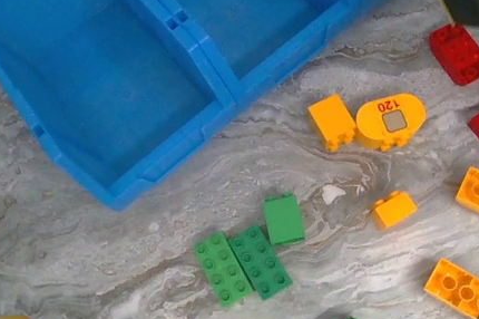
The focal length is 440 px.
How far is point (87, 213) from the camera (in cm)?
45.6
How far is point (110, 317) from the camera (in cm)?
42.5
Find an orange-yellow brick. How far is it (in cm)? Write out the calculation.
Position in the image: (453, 284)
Edges: (458, 310), (477, 278)
Apparent span = √((477 − 458)² + (310 − 278)²) = 37 px
True span ≈ 3.3 cm
Distance from the camera = focal length × true span / apparent span = 440 × 3.3 / 37 = 39.2 cm
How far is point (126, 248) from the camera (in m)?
0.440
